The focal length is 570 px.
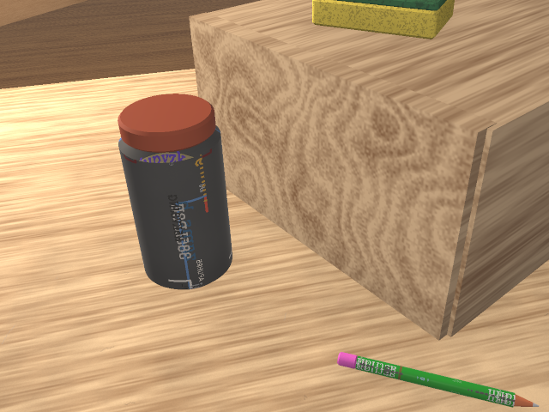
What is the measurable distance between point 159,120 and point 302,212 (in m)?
0.148

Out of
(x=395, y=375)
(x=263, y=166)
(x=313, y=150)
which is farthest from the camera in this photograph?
(x=263, y=166)

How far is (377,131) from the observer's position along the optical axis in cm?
36.8

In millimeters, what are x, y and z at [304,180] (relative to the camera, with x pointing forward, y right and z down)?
(455, 24, -20)

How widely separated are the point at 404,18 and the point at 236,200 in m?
0.228

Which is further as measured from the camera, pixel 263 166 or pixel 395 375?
pixel 263 166

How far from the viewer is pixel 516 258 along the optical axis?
0.416 meters

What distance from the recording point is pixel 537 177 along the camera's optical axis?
375mm

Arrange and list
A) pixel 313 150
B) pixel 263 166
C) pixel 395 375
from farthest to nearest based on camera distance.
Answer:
pixel 263 166
pixel 313 150
pixel 395 375

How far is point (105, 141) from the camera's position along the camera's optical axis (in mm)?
664

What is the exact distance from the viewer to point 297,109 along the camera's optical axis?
0.427 metres

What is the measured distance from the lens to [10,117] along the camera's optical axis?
2.381 ft

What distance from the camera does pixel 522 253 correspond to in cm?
42.0

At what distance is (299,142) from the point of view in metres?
0.441

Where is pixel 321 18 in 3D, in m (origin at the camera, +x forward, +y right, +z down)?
(0.465, 0.038, -0.153)

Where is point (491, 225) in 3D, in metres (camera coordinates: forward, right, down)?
(0.361, 0.138, 0.012)

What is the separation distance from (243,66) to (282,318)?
8.00 inches

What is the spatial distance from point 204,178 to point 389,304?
0.166 m

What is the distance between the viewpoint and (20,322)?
1.405 ft

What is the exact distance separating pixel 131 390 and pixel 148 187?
0.134 metres

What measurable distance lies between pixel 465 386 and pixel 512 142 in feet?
0.504
